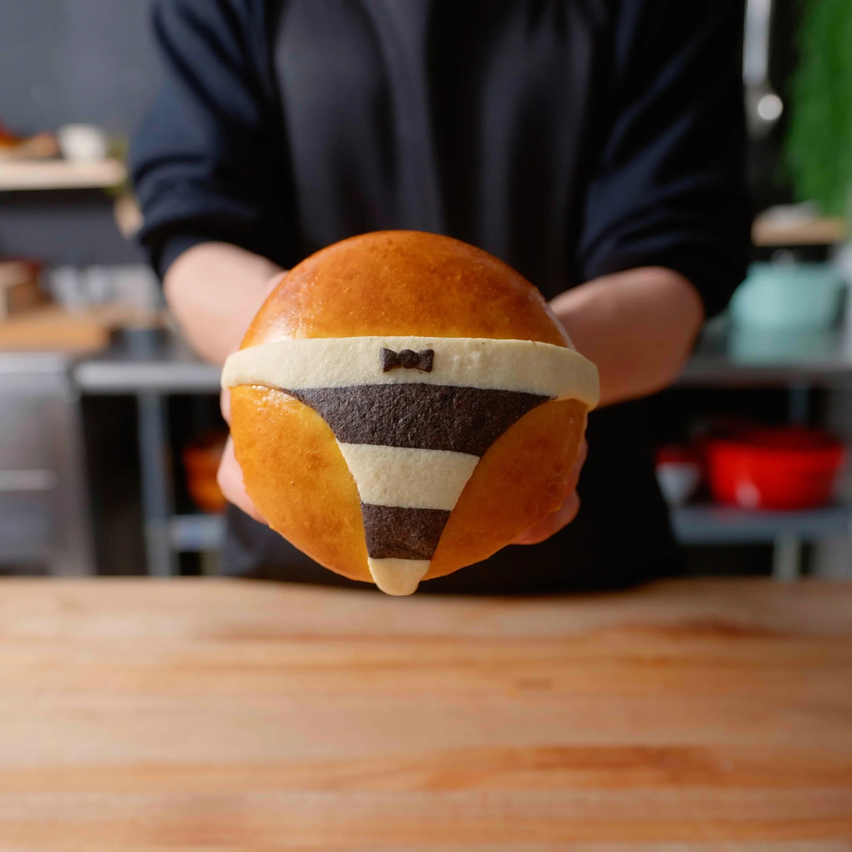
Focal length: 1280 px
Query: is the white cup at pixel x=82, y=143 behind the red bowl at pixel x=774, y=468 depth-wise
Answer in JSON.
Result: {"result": true}
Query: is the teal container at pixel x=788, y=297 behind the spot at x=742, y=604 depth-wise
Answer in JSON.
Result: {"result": true}
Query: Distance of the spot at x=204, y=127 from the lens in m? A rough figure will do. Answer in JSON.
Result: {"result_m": 1.3}
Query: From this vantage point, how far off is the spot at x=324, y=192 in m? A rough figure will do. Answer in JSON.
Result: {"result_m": 1.3}
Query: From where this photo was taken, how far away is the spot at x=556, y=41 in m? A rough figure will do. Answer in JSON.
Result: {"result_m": 1.3}
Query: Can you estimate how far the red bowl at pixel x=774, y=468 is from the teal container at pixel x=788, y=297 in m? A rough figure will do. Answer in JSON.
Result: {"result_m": 0.4}
